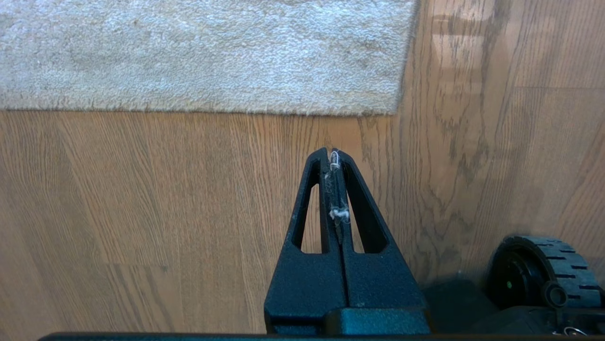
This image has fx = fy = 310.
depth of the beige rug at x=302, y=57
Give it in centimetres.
Somewhere near 38.0 cm.
